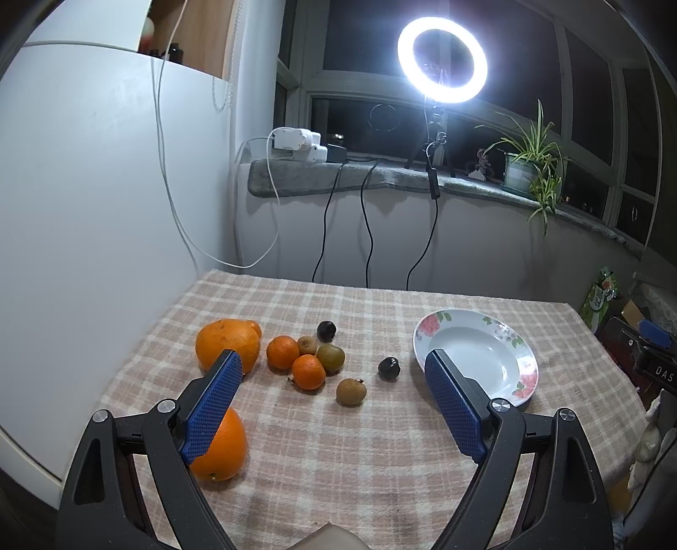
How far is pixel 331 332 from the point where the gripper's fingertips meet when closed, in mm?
206

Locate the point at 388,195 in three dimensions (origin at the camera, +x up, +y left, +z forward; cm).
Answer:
(19.2, -12.3, 55.2)

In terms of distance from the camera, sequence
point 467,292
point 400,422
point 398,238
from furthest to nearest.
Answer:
point 467,292, point 398,238, point 400,422

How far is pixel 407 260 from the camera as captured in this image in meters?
0.625

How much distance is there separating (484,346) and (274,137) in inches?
24.70

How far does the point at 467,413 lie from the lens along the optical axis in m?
0.068

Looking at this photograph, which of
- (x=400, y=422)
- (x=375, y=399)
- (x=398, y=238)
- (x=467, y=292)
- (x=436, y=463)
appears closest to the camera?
(x=436, y=463)

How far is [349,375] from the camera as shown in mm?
286

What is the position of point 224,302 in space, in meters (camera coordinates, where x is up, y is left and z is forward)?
(-0.034, 0.175, 0.391)

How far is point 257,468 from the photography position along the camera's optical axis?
17.6cm

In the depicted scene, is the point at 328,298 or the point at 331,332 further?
the point at 328,298

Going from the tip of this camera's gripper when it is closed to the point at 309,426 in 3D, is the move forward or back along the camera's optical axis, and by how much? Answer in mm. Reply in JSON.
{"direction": "forward", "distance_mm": 91}

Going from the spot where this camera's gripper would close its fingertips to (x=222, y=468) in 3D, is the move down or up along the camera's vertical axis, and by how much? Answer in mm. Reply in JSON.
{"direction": "down", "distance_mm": 103}

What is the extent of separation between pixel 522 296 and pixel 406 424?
668mm

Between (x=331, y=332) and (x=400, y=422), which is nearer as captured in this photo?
(x=400, y=422)

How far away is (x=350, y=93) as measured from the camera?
1029 millimetres

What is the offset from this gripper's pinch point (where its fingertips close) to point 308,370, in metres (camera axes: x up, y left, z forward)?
(-0.056, 0.025, 0.125)

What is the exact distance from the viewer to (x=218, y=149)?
0.464 m

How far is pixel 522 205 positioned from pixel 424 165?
283 mm

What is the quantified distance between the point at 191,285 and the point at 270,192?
27.1 cm

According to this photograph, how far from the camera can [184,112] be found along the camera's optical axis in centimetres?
31.4

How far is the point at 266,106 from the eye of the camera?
0.648 metres

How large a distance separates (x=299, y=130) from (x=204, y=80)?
0.239 m

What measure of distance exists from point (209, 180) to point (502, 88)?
153.7 cm

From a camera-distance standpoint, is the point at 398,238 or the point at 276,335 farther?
the point at 398,238

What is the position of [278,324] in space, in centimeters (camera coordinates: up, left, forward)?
(-6.0, 7.7, 35.8)

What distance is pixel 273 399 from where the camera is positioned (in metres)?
0.247
